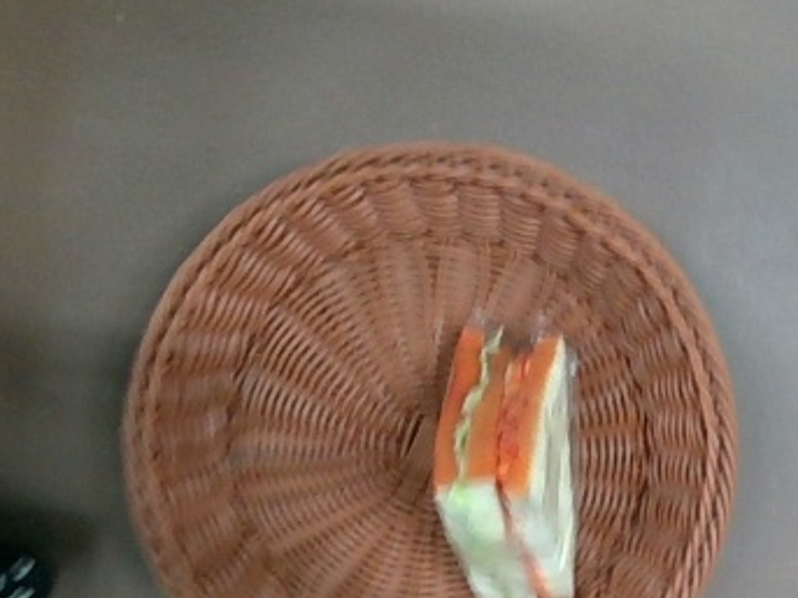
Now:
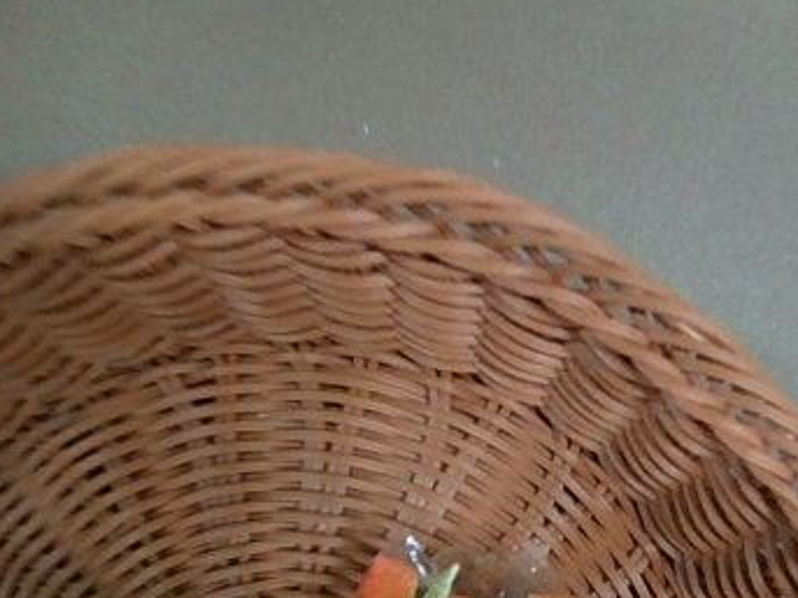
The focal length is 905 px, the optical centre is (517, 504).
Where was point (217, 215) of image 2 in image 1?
[381, 176]
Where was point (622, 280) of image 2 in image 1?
[558, 182]
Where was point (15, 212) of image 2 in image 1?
[295, 186]
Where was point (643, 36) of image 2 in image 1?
[565, 61]
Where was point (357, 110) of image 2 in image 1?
[428, 118]
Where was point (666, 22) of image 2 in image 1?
[576, 53]
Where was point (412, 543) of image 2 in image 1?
[479, 329]
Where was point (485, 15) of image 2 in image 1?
[485, 62]
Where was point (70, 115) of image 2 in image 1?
[292, 139]
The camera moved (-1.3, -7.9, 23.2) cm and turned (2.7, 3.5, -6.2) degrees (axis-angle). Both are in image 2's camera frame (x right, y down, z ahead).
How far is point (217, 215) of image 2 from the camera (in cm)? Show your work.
Same point in image 1: (381, 176)
Lens distortion: small
Without the rotation = (381, 176) rotated by (-2.7, -3.5, 6.2) degrees = (361, 205)
Disparity in x = 361 - 217 = 144 px
Pixels from centre = 361 - 517 = -156 px
Depth = (focal length * move right - pixels from centre * move ahead) / disparity = (905 * (-1.3) - (-156) * 23.2) / 144 = (-1176.5 - (-3619.2)) / 144 = 2442.7 / 144 = 17.0 cm
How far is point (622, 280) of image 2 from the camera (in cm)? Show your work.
Same point in image 1: (558, 182)
Lens distortion: small
Without the rotation = (558, 182) rotated by (-2.7, -3.5, 6.2) degrees = (534, 233)
Disparity in x = 534 - 622 = -88 px
Pixels from centre = 534 - 517 = 17 px
Depth = (focal length * move right - pixels from centre * move ahead) / disparity = (905 * (-1.3) - 17 * 23.2) / (-88) = (-1176.5 - 394.4) / (-88) = -1570.9 / (-88) = 17.9 cm
